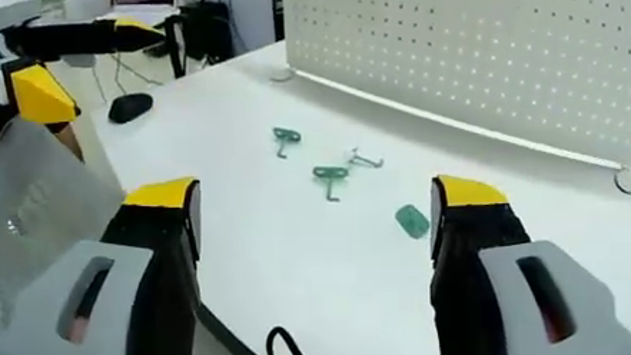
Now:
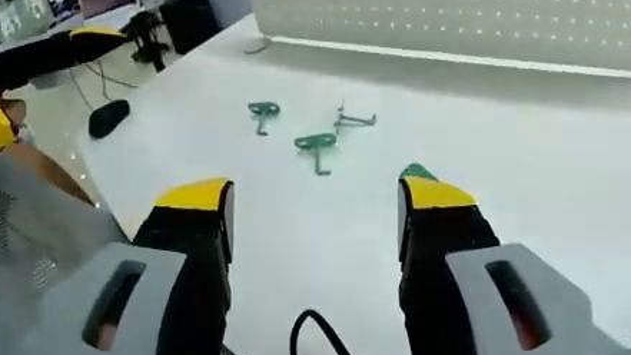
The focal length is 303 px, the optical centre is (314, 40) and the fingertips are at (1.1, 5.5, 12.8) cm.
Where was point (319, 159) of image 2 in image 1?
[331, 188]
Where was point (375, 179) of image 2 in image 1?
[378, 215]
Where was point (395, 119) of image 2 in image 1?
[399, 166]
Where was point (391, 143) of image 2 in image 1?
[393, 186]
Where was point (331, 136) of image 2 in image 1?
[344, 171]
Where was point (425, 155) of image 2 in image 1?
[422, 201]
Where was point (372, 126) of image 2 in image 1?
[379, 168]
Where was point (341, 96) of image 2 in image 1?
[354, 137]
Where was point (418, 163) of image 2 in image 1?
[413, 205]
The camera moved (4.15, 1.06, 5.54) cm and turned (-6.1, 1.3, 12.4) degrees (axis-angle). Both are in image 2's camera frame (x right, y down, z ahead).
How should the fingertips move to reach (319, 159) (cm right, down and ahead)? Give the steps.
In image 1: (331, 188)
Lens distortion: too large to triangulate
Depth by eye ≈ 30.2 cm
Right of the camera ≈ 0.5 cm
Down from the camera ≈ 12.5 cm
Offset = (right, down, depth) − fingertips = (0.5, 12.5, 30.2) − (1.1, 5.5, 12.8) = (-0.6, 7.0, 17.4) cm
Would closing now pinch that exact spot? no
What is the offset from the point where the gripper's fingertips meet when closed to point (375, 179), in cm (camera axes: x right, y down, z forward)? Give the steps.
In image 1: (378, 215)
Lens distortion: too large to triangulate
Depth by eye ≈ 26.0 cm
Right of the camera ≈ 5.7 cm
Down from the camera ≈ 13.1 cm
Offset = (right, down, depth) − fingertips = (5.7, 13.1, 26.0) − (1.1, 5.5, 12.8) = (4.6, 7.6, 13.2) cm
Would closing now pinch that exact spot? no
